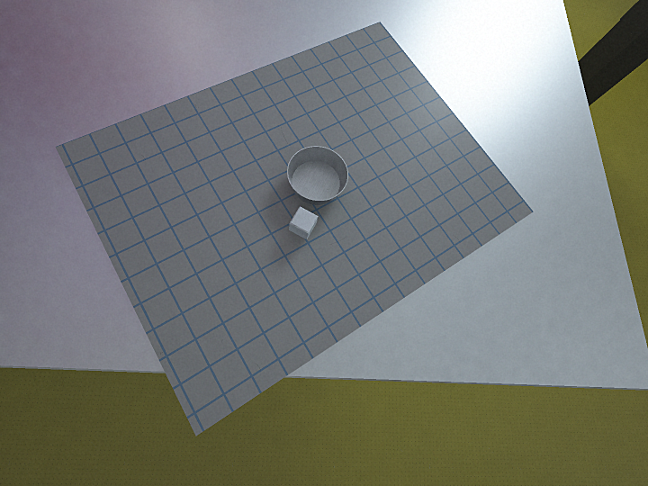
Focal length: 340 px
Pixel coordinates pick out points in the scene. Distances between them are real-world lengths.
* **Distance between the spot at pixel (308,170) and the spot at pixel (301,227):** 3.9 inches
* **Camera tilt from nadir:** 19°
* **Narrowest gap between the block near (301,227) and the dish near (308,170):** 0.5 inches
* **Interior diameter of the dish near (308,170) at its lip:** 3.2 inches
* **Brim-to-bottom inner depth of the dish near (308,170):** 1.0 inches
